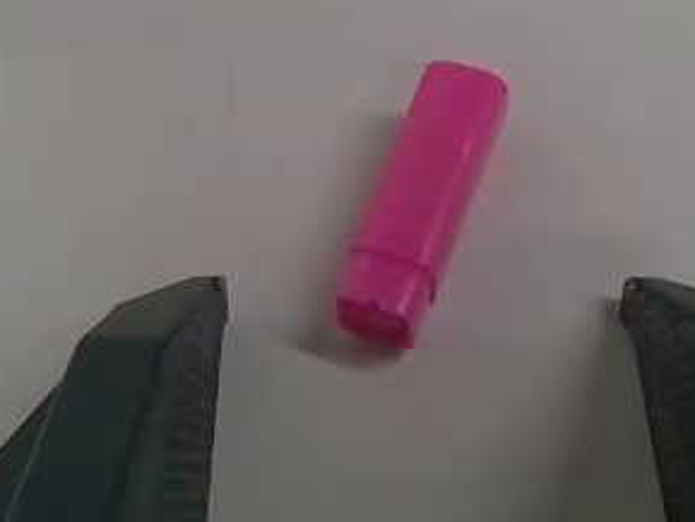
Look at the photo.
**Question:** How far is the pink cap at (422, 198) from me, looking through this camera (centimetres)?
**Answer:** about 9.8 centimetres

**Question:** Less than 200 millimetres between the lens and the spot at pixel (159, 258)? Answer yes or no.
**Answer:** yes

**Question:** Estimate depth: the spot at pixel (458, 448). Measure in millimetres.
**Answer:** about 96 millimetres

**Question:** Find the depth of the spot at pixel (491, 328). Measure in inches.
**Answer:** about 4.0 inches

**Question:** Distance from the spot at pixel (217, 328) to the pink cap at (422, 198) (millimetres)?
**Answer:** about 25 millimetres

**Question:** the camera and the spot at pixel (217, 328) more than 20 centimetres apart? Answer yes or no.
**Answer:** no

